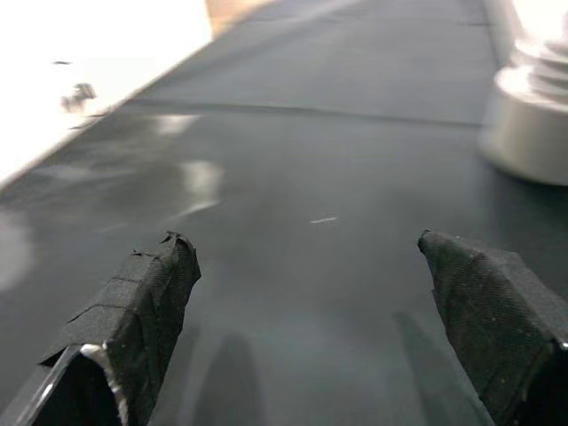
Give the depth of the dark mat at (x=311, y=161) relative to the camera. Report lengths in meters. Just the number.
0.20
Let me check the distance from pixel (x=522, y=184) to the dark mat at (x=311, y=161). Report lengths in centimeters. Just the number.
10
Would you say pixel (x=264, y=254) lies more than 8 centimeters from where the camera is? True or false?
true
